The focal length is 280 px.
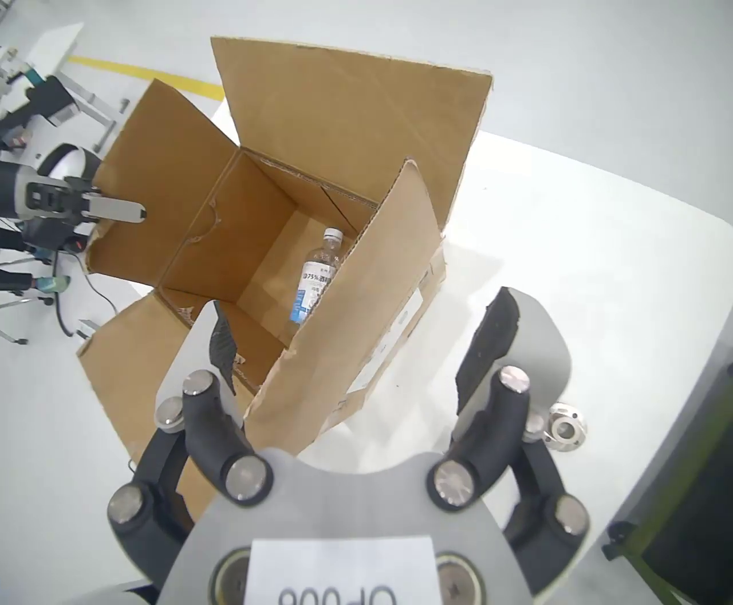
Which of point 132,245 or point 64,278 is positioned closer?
point 132,245

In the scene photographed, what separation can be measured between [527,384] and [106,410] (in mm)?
389

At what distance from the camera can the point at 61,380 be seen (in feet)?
5.157

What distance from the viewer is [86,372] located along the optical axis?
0.308 meters

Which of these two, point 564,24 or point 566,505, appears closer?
point 566,505

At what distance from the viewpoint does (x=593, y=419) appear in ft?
1.004

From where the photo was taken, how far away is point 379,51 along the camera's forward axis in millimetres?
1333

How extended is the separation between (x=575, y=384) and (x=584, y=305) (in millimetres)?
99

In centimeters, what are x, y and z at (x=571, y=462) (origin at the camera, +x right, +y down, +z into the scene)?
(25.8, 20.5, 30.4)

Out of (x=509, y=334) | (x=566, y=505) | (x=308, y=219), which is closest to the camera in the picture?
(x=566, y=505)

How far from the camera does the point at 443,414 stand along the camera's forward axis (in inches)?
14.43

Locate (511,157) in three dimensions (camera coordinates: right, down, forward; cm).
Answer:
(23.5, -20.5, 40.3)

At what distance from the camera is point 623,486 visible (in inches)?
11.02

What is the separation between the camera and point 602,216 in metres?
0.345

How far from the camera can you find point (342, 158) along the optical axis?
28.6cm

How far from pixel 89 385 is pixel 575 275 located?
7.285 feet

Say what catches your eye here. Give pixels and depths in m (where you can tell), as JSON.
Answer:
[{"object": "dark bin", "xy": [687, 487]}, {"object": "small metal fitting", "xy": [564, 427], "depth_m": 0.305}]

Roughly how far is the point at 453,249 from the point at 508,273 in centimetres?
8.3
